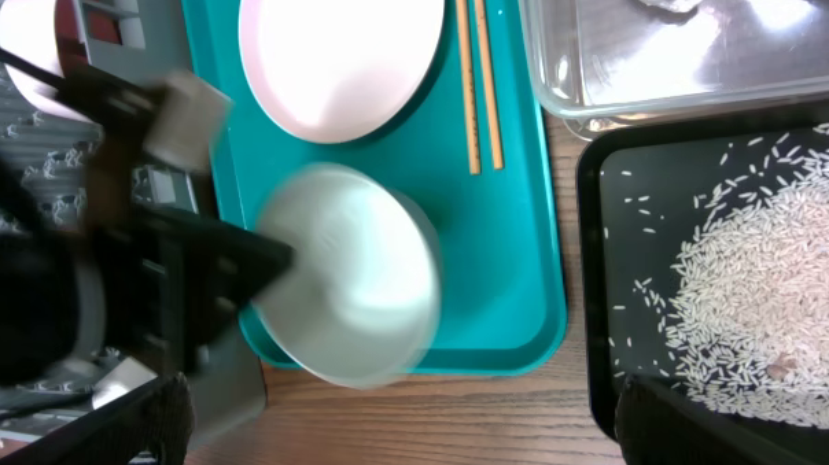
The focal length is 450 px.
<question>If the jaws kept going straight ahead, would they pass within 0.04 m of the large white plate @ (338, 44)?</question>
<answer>no</answer>
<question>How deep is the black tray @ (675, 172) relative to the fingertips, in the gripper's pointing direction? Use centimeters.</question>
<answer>18 cm</answer>
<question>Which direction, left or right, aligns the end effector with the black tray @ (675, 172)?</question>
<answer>right</answer>
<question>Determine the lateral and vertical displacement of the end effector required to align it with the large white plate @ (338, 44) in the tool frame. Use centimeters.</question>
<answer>left: 5 cm; up: 6 cm</answer>
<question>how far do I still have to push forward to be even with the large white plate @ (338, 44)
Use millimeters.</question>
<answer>314 mm</answer>
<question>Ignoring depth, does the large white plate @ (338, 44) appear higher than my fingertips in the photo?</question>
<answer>yes</answer>
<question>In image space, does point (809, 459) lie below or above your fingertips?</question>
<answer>below</answer>
